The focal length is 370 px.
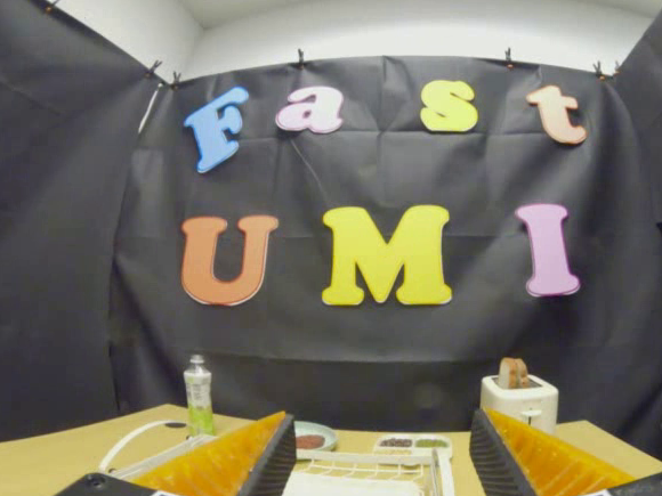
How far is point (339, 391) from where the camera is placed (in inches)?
35.73

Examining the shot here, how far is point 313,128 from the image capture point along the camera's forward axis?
3.807ft

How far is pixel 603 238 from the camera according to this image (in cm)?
89.4

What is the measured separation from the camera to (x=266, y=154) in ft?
3.79

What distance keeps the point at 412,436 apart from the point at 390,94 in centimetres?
120.2

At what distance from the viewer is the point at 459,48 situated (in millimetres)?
1264

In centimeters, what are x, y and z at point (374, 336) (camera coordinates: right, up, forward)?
(11.2, -26.9, 94.1)

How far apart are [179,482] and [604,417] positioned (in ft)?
3.81

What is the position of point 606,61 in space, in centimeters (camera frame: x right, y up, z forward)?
(114.3, 100.1, 105.5)

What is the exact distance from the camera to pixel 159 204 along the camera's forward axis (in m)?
1.13

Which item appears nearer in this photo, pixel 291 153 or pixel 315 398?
pixel 315 398

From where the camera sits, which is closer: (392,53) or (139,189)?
(139,189)

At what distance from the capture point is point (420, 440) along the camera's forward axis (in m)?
0.69

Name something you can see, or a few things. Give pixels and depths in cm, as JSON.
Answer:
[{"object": "green-liquid bottle", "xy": [200, 396], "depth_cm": 68.1}, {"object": "white toaster", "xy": [519, 398], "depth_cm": 52.0}, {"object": "white basket", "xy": [148, 447], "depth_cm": 55.9}, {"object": "small dish", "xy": [413, 442], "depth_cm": 67.3}, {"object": "small bowl", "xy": [314, 439], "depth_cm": 68.8}]

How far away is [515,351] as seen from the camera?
85.9cm

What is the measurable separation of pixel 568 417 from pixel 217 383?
1.02 meters

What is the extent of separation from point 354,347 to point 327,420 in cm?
24.6

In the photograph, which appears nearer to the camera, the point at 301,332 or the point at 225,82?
the point at 301,332
